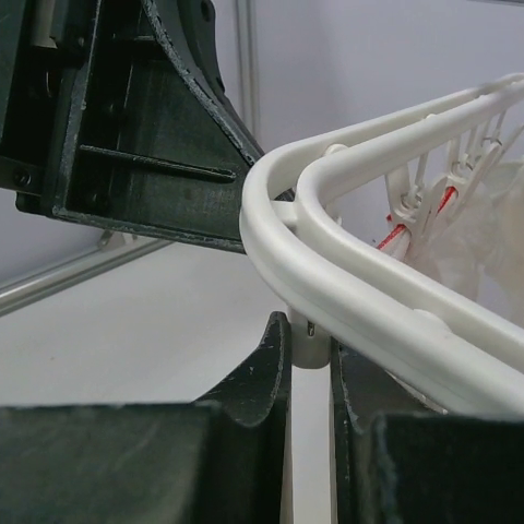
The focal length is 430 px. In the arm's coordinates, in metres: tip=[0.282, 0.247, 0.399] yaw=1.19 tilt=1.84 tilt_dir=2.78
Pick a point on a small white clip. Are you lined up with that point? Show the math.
Small white clip: at (308, 343)
Spot straight below the gripper: (315, 323)
Error right in the picture ≈ -0.003 m
Error up in the picture ≈ -0.020 m
Picture right, in the arm's axes = (cos(yaw), sin(yaw)) = (cos(1.19), sin(1.19)) = (0.372, 0.928)
Picture up, in the arm's axes = (-sin(yaw), cos(yaw)) = (-0.928, 0.372)
Move = error right · picture right + error up · picture up = -0.003 · (0.372, 0.928) + (-0.020) · (-0.928, 0.372) = (0.017, -0.010) m
Target = tip + move = (0.282, 0.247) + (0.017, -0.010) = (0.299, 0.237) m
Length of the move = √(0.017² + (-0.010)²) = 0.01972 m
Lined up (within 0.02 m)? 0.01972 < 0.02, so yes
